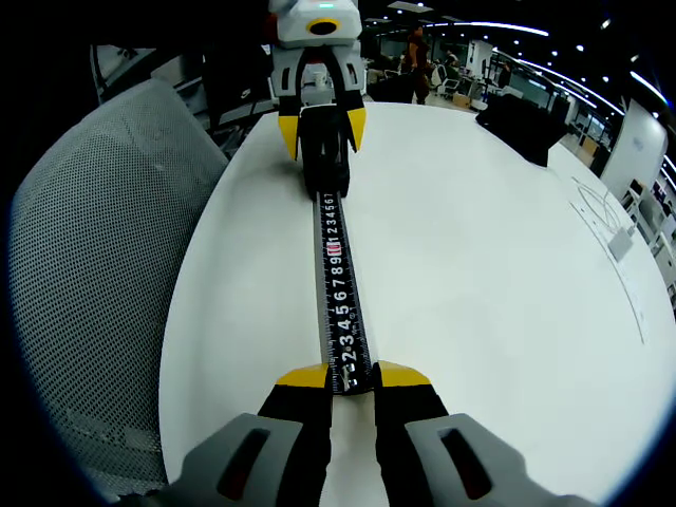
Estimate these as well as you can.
(1) Please report how much more distance separates the camera from pixel (457, 274) than from pixel (223, 382). [m] Roughly is fine. Number only.
Solution: 0.05
(2) Estimate the distance that separates pixel (223, 382) and the blade at (340, 296). [m] Roughly is fine. Number only.
Solution: 0.10
(3) Farther one, the blade at (340, 296) or pixel (313, 206)?
Solution: pixel (313, 206)
(4) depth of pixel (474, 227)
[m] Roughly is fine. Number only.
Solution: 0.20
(5) Is pixel (324, 219) further away from the camera than pixel (237, 296)? Yes or no?
Solution: Yes
(6) Find the distance between pixel (375, 176) and the camera. [m] Roughly is fine. Number only.
Solution: 0.25
(7) Next, the distance between pixel (375, 176) and pixel (474, 227). [m] Roughly is fine. Number only.
Solution: 0.12
(8) What distance separates pixel (313, 206) from pixel (457, 274), in m? Roughly is fine. Number only.
Solution: 0.15
